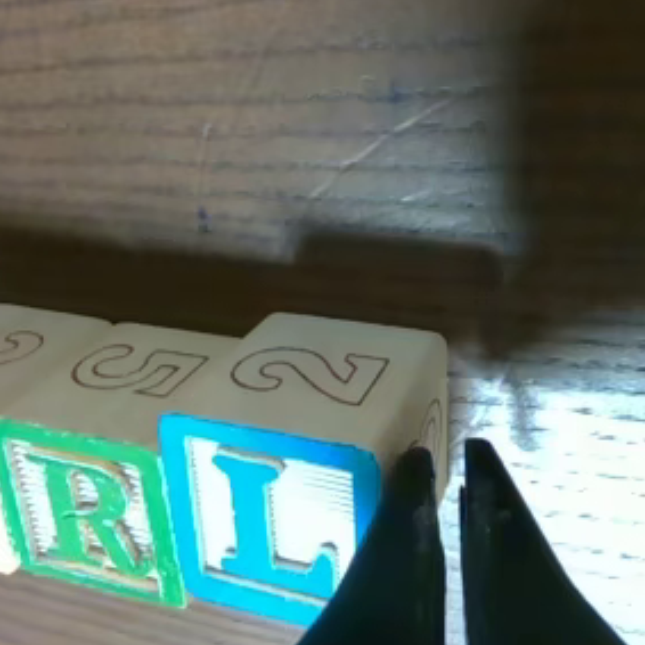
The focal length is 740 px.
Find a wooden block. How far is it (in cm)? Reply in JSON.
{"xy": [74, 436], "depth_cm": 9.7}
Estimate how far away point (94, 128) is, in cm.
11.7
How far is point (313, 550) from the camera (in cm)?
9.3
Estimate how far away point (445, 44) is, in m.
0.097
